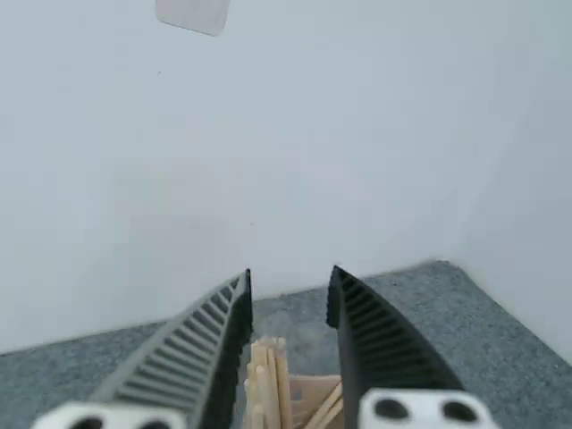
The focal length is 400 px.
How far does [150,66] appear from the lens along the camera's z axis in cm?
34.1

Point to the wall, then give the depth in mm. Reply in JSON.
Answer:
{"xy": [313, 134], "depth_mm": 455}

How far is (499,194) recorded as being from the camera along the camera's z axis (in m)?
0.628

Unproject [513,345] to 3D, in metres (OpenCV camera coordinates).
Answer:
(0.331, 0.189, 0.585)

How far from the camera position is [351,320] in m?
0.102

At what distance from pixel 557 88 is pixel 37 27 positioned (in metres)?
0.592

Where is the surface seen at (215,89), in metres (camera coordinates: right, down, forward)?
(-0.064, -0.116, 0.377)

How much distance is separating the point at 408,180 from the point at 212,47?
33.4 cm

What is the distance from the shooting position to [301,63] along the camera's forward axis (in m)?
0.399

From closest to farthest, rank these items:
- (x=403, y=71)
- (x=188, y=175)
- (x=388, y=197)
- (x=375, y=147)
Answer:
(x=188, y=175) → (x=403, y=71) → (x=375, y=147) → (x=388, y=197)

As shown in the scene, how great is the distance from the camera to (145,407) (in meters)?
0.077

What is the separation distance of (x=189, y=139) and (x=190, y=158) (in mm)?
20

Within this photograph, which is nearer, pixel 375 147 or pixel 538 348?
pixel 375 147

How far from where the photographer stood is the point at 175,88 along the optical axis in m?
0.360

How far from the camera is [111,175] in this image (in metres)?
0.380

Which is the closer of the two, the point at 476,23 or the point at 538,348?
the point at 476,23

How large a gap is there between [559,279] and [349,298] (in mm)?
619

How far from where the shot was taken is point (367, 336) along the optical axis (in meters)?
0.096
